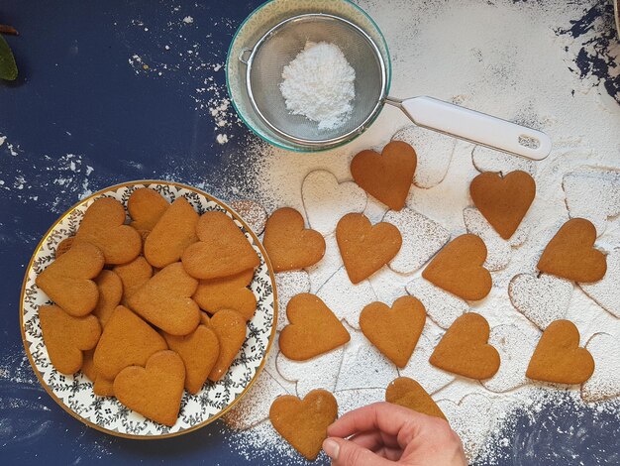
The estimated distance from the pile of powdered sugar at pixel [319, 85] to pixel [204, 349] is 27 centimetres.
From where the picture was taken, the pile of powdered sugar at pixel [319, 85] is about 88 centimetres away.
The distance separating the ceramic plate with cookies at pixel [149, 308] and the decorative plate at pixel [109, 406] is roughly 10 centimetres.
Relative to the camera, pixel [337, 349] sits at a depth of 90 centimetres.
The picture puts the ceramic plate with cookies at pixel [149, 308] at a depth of 85 centimetres.
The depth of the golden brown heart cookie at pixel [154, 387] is 85 centimetres.
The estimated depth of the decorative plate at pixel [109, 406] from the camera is 87 centimetres.
